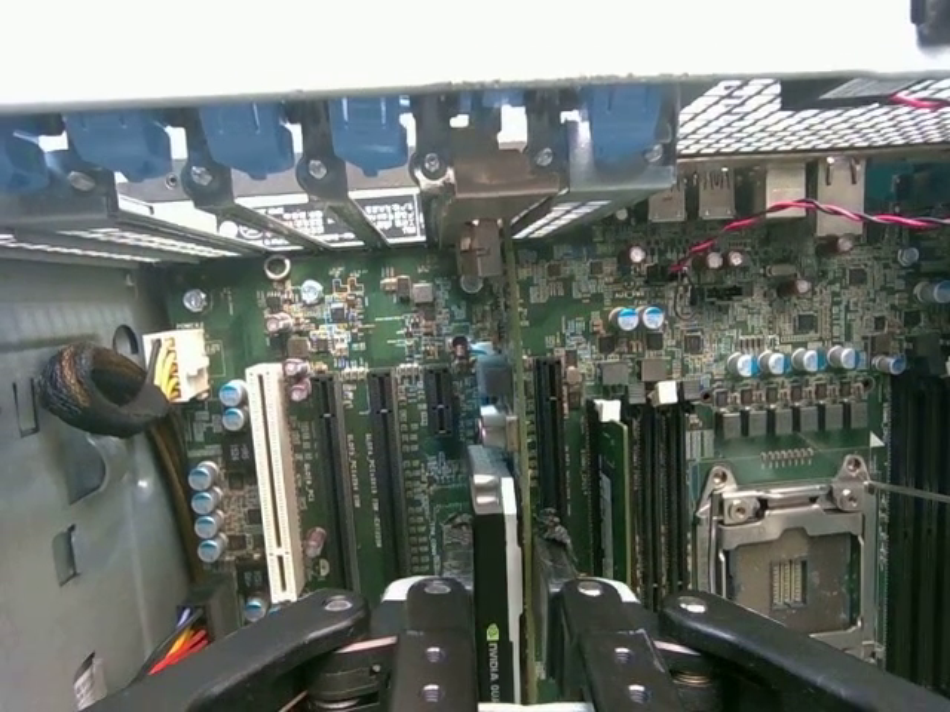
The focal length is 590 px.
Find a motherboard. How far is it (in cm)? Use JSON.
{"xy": [680, 407], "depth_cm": 21.4}
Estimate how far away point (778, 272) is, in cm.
22.0
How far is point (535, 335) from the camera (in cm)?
22.0
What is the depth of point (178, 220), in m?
0.13
